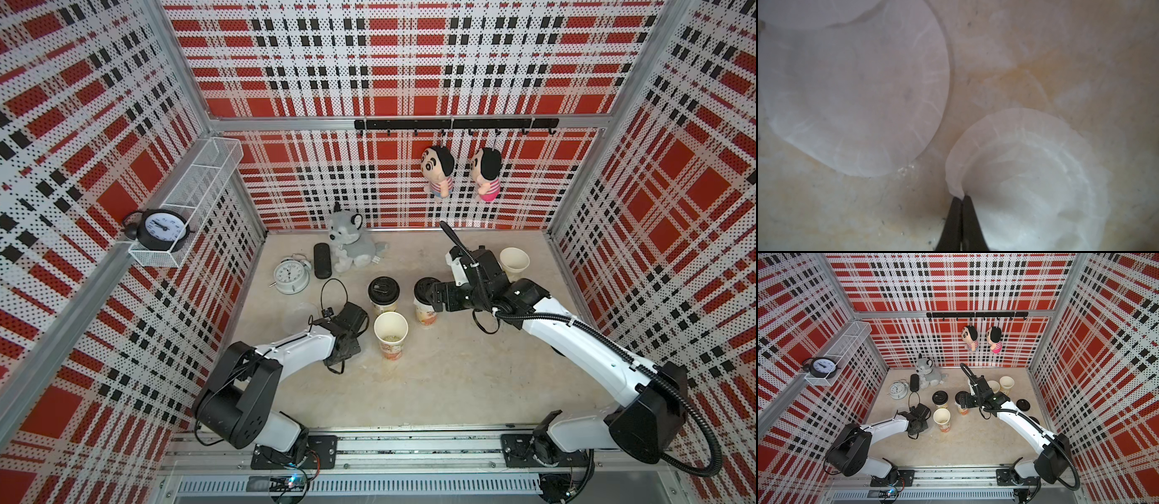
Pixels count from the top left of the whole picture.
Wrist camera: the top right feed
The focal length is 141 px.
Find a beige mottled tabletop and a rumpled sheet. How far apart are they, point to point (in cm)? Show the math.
Beige mottled tabletop: at (822, 206), depth ≈ 9.7 cm
Rumpled sheet: at (1040, 184), depth ≈ 9.5 cm
Offset in the image plane ≈ 15.0 cm
Depth offset = 9.7 - 9.5 = 0.2 cm
Total distance = √(offset in the image plane² + depth offset²) = √(15.0² + 0.2²) = 15.0 cm
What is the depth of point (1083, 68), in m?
0.09
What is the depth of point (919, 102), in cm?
8.8
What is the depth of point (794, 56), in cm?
8.4
